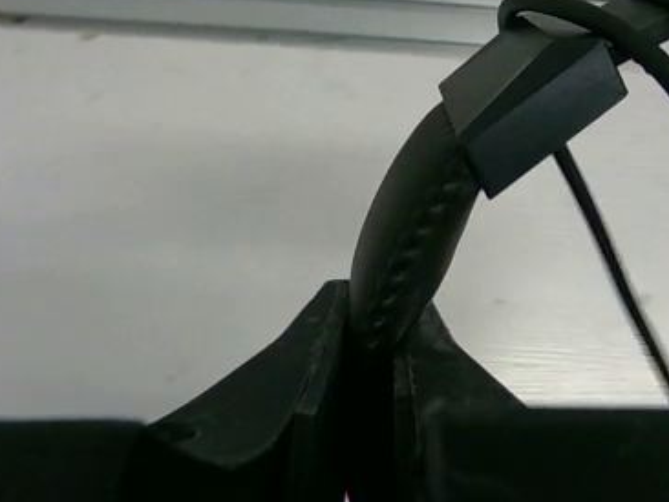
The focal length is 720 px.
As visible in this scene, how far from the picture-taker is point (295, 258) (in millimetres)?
455

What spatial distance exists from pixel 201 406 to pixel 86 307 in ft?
1.261

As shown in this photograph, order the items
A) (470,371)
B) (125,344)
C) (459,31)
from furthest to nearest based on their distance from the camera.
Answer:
(459,31)
(125,344)
(470,371)

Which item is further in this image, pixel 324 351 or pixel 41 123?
pixel 41 123

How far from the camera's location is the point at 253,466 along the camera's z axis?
5.7 centimetres

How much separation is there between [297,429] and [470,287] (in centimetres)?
38.6

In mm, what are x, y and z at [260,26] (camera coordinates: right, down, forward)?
(-51, -154, 484)

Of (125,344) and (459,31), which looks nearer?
(125,344)

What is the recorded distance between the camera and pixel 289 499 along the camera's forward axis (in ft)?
0.237

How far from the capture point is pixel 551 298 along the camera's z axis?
1.489 feet

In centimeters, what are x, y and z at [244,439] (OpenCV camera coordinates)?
(-0.9, 1.9, 7.4)

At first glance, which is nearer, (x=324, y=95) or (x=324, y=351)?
(x=324, y=351)

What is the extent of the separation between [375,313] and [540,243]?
0.372 m

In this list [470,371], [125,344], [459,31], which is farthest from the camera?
[459,31]

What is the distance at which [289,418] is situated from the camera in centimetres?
8.2

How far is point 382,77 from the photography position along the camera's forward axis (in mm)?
472

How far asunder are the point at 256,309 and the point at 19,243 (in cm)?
15.0

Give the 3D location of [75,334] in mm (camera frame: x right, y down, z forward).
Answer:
(-156, 50, 446)

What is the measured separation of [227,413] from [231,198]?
0.381 meters

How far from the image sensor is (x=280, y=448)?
0.232 ft

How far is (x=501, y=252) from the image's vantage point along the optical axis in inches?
18.00

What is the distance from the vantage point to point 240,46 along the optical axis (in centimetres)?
47.3

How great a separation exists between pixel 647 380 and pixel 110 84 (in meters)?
0.396
